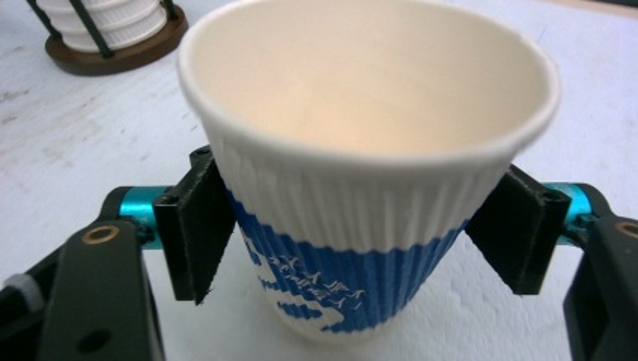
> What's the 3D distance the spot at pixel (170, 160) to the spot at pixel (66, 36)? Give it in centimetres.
14.8 cm
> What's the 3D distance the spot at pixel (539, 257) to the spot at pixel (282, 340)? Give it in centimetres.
8.7 cm
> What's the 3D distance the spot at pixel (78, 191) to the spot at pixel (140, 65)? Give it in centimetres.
11.7 cm
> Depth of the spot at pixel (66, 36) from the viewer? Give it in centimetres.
23.5 cm
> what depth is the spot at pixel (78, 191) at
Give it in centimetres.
16.8 cm
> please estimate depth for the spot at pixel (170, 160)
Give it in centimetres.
18.0 cm
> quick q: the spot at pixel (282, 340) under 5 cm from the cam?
No
